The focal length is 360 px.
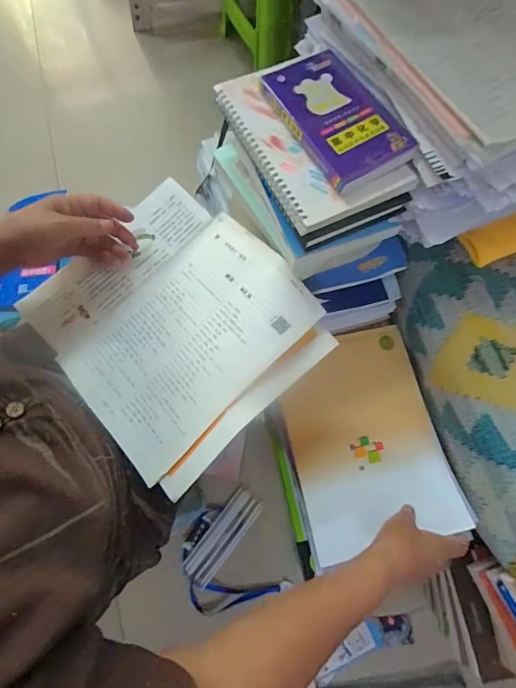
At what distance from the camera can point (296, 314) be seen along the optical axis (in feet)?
1.337

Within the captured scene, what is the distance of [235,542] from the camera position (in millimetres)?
759

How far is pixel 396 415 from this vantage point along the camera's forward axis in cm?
52.2

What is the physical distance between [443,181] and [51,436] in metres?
0.447

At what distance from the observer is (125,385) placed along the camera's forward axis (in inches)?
17.58

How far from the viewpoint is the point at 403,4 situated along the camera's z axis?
420 millimetres

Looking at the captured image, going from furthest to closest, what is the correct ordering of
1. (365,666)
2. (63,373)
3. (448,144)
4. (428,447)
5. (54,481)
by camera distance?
(365,666)
(428,447)
(63,373)
(448,144)
(54,481)

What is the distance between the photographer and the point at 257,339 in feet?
1.328

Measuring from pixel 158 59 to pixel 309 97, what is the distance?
1359mm

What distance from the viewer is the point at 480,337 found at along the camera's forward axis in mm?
460

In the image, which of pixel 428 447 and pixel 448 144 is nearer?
pixel 448 144

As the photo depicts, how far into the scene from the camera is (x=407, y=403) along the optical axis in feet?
1.731

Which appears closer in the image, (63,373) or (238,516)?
(63,373)

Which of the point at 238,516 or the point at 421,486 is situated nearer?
the point at 421,486

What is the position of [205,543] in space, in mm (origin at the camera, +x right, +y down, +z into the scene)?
(-111, 421, 759)

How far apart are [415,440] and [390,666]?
20.39 inches

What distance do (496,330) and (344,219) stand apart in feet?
0.827

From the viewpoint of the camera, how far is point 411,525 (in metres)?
0.430

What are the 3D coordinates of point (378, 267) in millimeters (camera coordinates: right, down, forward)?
(169, -108, 505)

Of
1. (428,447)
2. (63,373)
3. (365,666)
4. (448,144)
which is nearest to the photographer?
(448,144)

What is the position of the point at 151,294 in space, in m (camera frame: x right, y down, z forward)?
(-0.143, -0.067, 0.479)

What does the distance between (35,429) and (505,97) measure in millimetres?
544

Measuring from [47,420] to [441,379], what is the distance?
0.455 m
